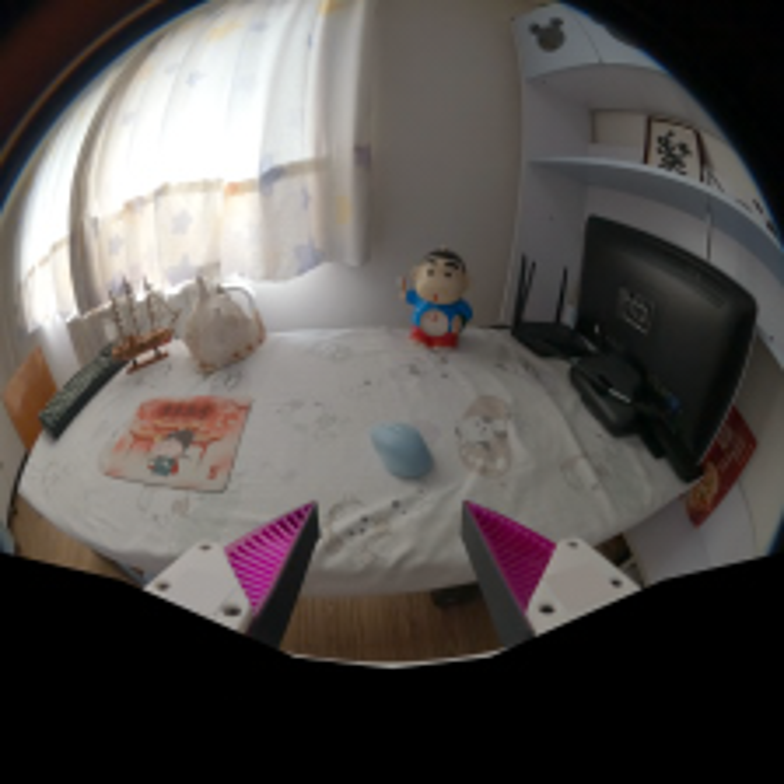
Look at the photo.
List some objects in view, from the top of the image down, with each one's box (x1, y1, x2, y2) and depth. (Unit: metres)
cartoon boy figurine: [402, 248, 472, 346], 0.605 m
white teapot: [182, 276, 266, 374], 0.542 m
wooden model ship: [108, 280, 178, 371], 0.513 m
orange mouse pad: [102, 396, 252, 490], 0.396 m
light blue computer mouse: [371, 424, 434, 480], 0.395 m
cartoon boy figurine: [147, 430, 192, 476], 0.369 m

